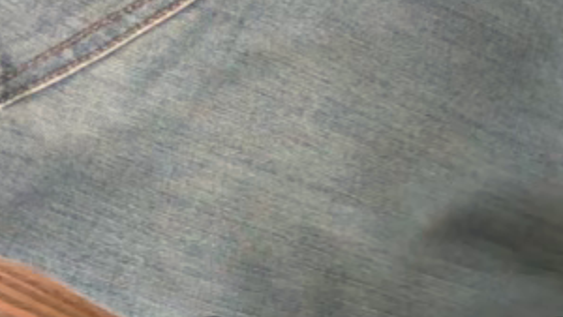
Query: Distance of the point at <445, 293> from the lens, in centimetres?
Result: 22.9
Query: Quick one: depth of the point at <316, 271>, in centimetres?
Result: 22.2
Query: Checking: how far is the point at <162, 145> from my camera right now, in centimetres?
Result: 20.3
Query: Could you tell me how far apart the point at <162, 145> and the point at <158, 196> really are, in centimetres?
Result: 1.8
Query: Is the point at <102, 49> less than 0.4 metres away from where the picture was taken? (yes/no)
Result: Yes
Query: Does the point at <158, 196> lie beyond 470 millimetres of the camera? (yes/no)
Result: No
